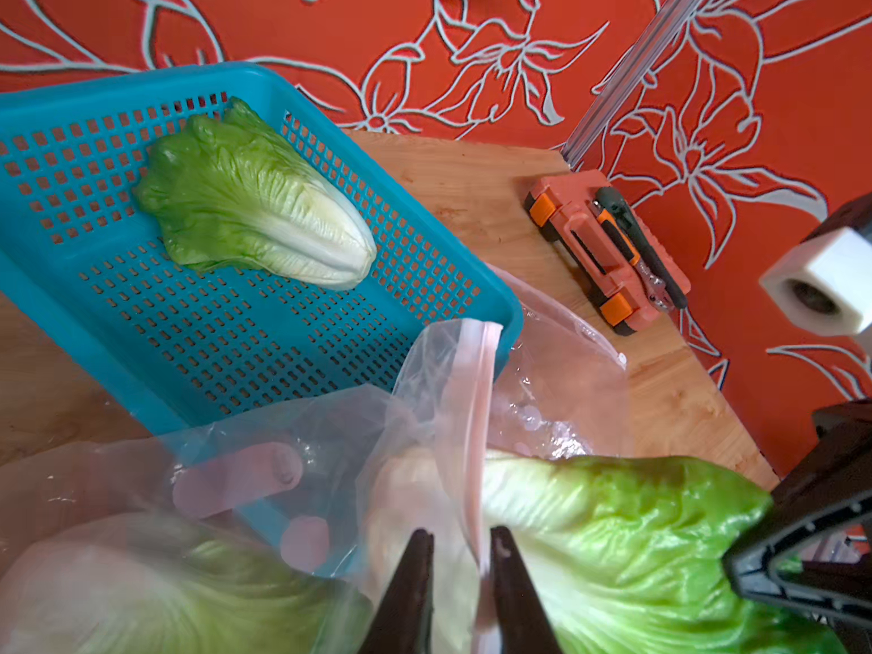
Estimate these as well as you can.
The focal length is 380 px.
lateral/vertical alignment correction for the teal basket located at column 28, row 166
left by 11.6 in; up by 2.5 in
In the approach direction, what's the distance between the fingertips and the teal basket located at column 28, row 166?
8.5 in
